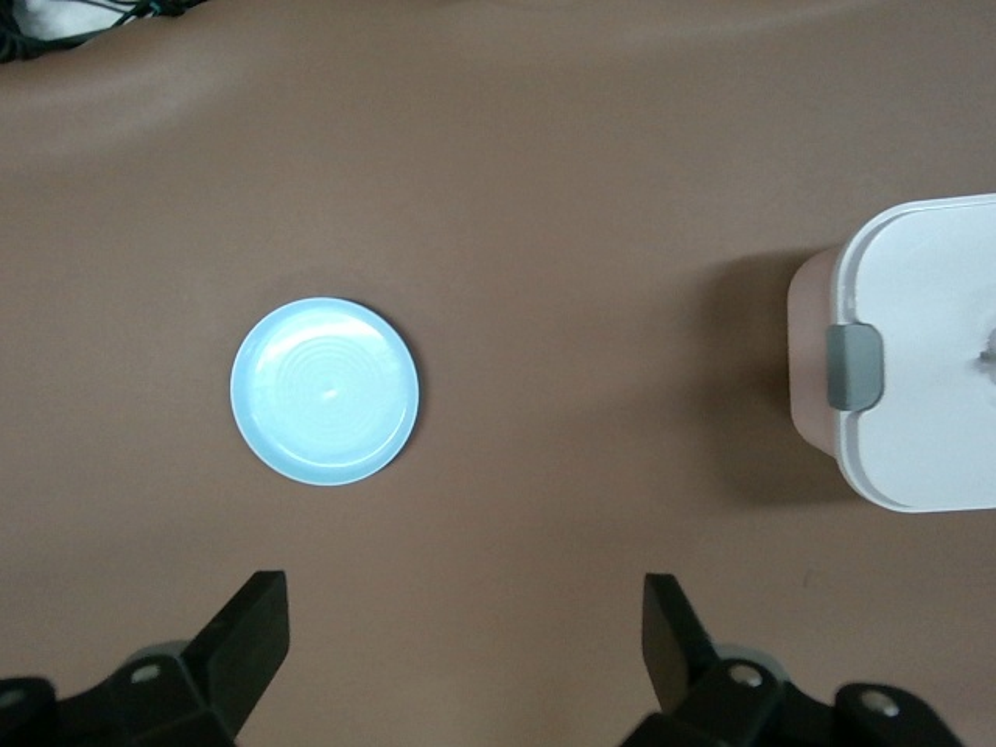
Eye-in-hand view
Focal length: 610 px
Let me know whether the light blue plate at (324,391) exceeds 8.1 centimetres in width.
Yes.
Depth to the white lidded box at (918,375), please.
44.9 centimetres or so.
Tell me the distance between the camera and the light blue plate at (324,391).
The camera is 60.3 centimetres from the light blue plate at (324,391).
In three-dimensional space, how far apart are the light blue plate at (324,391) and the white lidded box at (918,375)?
Just about 51.5 centimetres.
